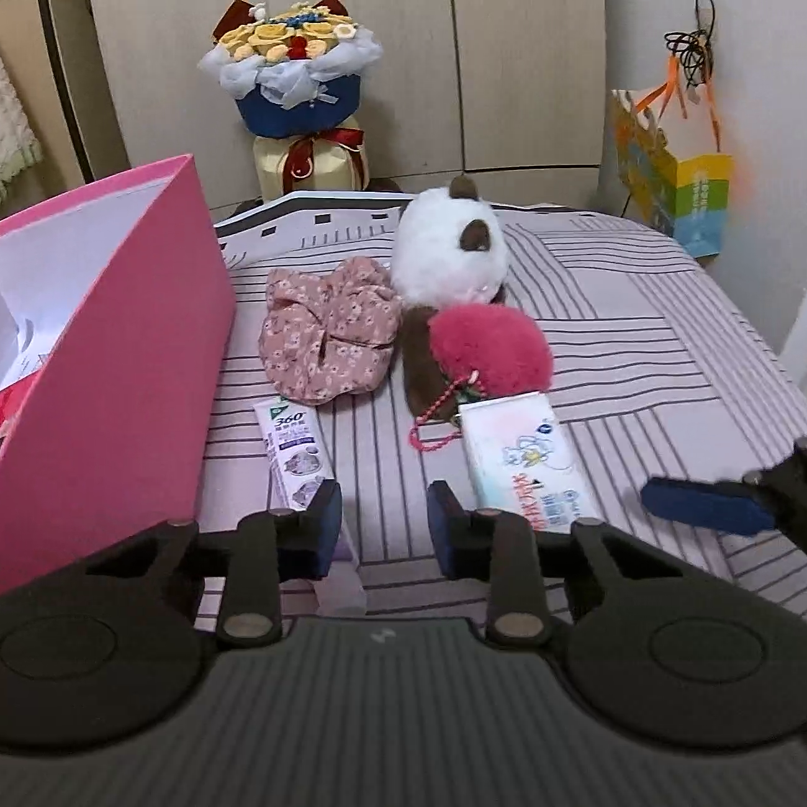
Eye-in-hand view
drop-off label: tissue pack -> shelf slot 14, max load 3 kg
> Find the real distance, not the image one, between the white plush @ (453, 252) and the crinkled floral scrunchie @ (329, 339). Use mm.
78 mm.
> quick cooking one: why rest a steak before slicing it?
So it keeps its juices
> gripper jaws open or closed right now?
Open
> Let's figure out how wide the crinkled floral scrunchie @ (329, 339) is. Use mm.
80 mm.
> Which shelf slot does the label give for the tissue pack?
The label says shelf slot 14.
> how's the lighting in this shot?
Indoor, fairly even, slightly dim
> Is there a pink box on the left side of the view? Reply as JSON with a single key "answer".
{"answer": "yes"}
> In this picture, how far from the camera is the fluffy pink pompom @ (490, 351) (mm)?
210 mm.
